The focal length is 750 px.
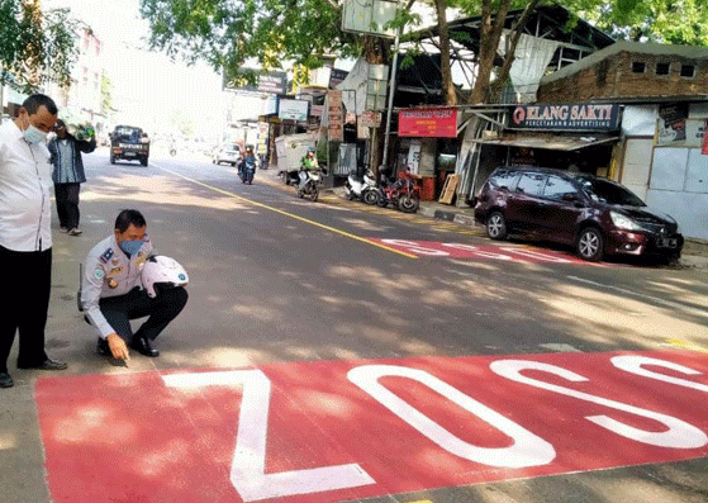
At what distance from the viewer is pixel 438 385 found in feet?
17.6

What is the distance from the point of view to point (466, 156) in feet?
82.1

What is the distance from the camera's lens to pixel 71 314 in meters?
6.67

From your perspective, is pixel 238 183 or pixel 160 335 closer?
pixel 160 335

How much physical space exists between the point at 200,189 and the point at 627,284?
15.7 meters

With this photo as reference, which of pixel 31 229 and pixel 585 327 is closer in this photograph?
pixel 31 229

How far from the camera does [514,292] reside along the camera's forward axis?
944 centimetres

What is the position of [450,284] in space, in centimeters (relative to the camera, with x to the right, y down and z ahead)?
(123, 42, 959)

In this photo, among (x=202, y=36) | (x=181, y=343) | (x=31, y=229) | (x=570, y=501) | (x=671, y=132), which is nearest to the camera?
(x=570, y=501)

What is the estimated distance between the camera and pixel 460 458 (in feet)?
13.5

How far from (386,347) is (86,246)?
230 inches

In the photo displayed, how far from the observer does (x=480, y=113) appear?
23.7m

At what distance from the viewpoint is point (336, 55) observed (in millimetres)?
37543

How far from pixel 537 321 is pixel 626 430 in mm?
3108

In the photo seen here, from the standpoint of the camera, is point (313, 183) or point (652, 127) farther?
point (313, 183)

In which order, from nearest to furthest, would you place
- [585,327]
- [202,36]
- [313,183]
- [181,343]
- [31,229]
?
[31,229], [181,343], [585,327], [313,183], [202,36]

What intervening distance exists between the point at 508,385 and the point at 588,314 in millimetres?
3273

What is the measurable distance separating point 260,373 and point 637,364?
3.27m

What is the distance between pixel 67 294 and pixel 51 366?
257 cm

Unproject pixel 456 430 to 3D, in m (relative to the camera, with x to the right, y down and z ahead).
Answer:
(0.62, 1.08, 4.52)

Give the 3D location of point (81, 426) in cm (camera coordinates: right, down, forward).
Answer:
(-153, 98, 414)

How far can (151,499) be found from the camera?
3.36 meters

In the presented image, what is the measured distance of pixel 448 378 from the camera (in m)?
5.58
